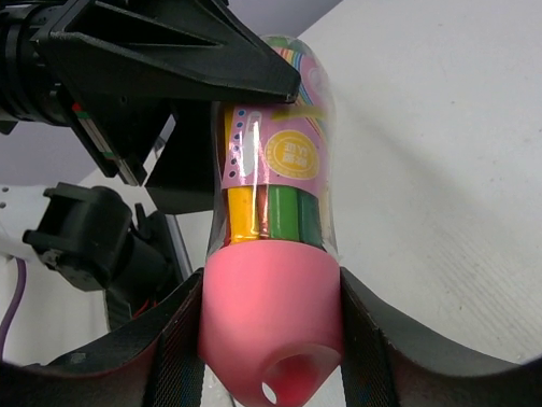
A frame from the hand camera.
Is the spot at pixel 265,345 nearer to the point the photo was taken from than the spot at pixel 451,1? Format: JSON
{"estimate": true}
The spot at pixel 312,340 vs the spot at pixel 464,264: is the first one nearer the camera? Format: JSON
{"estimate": true}
Depth comparison between the spot at pixel 276,41 and the pink cap at 270,347: which is farther? Format: JSON
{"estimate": "spot at pixel 276,41"}
Farther one, the spot at pixel 198,37 or the spot at pixel 240,340? Format: JSON
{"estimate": "spot at pixel 198,37"}
how far away is the spot at pixel 312,340 from the pink cap at 270,347
I need it in centimeters. Format: JSON
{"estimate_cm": 1.1}
In the actual world, the spot at pixel 276,41 is how far from the spot at pixel 198,37? I need it in centimeters. Format: JSON
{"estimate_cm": 3.0}
